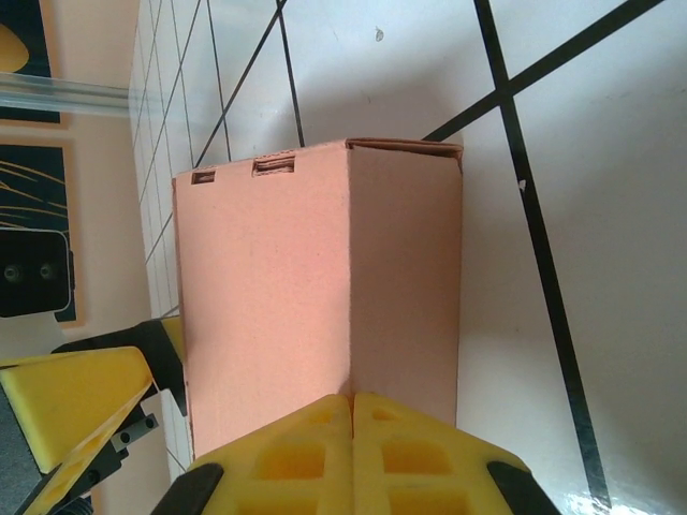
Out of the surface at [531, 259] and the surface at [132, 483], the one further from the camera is the surface at [132, 483].
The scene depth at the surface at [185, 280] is 18.4 cm.
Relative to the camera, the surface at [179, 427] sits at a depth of 54.3 cm.
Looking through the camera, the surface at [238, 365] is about 14.8 cm away.
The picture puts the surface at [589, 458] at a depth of 8.7 cm.
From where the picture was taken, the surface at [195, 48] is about 32.6 cm away.
